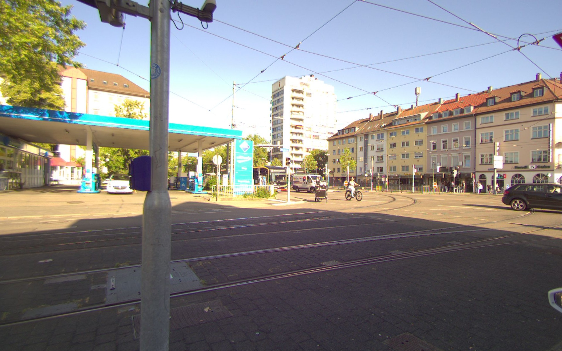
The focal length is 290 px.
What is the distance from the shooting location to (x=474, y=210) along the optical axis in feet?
43.6

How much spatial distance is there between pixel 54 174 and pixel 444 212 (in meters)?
55.4

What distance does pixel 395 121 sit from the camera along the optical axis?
70861 mm

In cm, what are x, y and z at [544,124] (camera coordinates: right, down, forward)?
(4157, -811, 4576)

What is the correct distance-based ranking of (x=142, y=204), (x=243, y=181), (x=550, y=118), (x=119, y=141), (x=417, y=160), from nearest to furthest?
(x=142, y=204) → (x=243, y=181) → (x=119, y=141) → (x=550, y=118) → (x=417, y=160)

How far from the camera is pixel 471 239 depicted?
6.85m

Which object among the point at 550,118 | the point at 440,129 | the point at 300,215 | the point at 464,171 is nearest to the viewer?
the point at 300,215

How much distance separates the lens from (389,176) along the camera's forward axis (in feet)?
242

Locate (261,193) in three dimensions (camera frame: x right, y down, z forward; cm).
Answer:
(-149, 103, 1966)

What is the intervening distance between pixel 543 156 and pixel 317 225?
55411mm

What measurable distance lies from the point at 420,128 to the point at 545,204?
59.5 meters

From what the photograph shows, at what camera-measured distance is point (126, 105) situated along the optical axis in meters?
52.2

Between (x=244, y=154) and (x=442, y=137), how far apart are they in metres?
54.4

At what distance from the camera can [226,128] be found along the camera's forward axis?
23.5 meters

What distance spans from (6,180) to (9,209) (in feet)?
35.0

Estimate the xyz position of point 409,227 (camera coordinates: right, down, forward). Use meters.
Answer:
(3.60, 1.38, 8.23)

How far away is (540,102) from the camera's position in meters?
46.3

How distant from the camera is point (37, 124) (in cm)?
2033

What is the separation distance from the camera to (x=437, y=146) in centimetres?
6106

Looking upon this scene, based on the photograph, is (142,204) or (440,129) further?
(440,129)

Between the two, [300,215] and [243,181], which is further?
[243,181]

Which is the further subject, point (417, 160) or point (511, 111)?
point (417, 160)

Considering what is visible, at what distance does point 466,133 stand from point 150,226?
63.0 metres
